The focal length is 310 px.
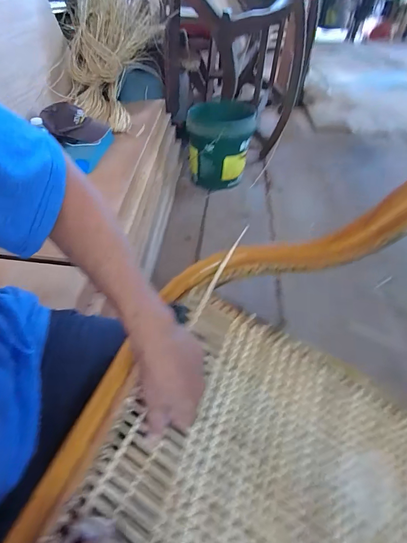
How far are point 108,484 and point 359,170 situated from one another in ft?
5.124

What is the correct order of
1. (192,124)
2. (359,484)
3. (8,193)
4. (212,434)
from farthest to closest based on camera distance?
1. (192,124)
2. (359,484)
3. (212,434)
4. (8,193)

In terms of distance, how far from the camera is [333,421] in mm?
485

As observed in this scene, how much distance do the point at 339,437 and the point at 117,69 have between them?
4.440 ft

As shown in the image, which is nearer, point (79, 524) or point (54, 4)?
point (79, 524)

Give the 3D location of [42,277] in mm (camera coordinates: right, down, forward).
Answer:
(-352, 6, 637)

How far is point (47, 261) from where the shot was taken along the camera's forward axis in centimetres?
67.8

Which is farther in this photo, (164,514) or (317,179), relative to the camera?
(317,179)

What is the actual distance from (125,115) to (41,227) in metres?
1.072

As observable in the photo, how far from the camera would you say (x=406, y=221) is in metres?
0.407

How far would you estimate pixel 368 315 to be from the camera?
1.046 metres

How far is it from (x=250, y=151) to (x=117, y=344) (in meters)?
1.571

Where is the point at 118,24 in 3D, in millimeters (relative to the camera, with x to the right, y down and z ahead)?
(-415, -1236, 1300)

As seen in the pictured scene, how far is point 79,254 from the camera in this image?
0.321 meters

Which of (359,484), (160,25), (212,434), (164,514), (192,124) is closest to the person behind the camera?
(164,514)

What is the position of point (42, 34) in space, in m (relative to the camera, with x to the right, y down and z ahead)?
(-0.656, -0.977, 1.026)

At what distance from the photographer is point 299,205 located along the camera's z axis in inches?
59.04

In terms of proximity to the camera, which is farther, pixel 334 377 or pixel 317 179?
pixel 317 179

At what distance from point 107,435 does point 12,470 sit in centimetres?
9.8

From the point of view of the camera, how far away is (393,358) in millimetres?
969

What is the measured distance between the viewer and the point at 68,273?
658 millimetres

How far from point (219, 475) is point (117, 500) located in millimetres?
114

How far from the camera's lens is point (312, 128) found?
2.158 metres
